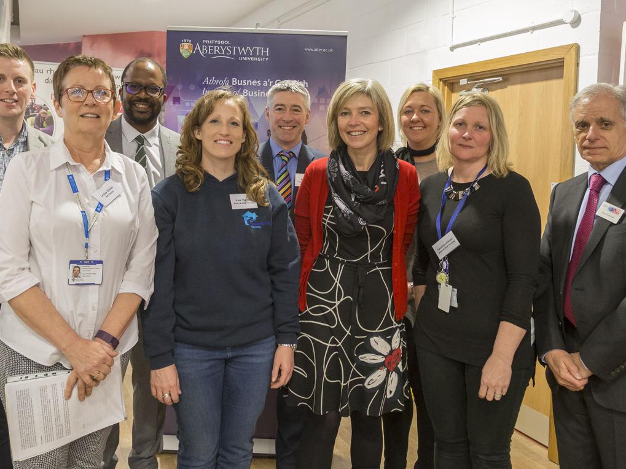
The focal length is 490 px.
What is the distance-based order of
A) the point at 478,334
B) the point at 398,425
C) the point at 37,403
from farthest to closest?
the point at 398,425 → the point at 478,334 → the point at 37,403

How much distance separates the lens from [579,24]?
2.78 m

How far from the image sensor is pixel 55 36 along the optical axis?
27.7 feet

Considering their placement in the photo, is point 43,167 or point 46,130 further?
point 46,130

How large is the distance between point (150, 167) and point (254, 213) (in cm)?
81

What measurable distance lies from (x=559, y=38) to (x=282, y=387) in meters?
2.51

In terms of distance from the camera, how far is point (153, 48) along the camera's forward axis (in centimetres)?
829

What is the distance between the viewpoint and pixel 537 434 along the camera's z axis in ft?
10.7

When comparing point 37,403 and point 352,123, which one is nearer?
point 37,403

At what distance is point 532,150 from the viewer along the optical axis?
3221mm

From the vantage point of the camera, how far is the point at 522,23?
3086 mm

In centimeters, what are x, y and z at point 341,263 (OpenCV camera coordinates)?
(10, 11, 184)

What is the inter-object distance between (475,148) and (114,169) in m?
1.26

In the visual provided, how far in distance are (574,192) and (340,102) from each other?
958 mm

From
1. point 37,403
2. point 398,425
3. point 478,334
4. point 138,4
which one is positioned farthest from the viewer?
point 138,4

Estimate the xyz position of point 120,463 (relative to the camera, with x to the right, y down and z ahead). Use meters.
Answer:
(-1.06, 1.26, 2.67)

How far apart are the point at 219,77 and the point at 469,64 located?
5.77 feet

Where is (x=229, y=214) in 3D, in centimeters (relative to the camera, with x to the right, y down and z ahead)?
(-29, -7, 170)

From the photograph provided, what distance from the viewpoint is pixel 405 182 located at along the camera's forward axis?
1.89m

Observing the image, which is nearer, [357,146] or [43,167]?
[43,167]

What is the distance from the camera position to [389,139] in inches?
76.4

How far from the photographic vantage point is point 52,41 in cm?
876

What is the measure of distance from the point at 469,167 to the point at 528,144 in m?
1.67
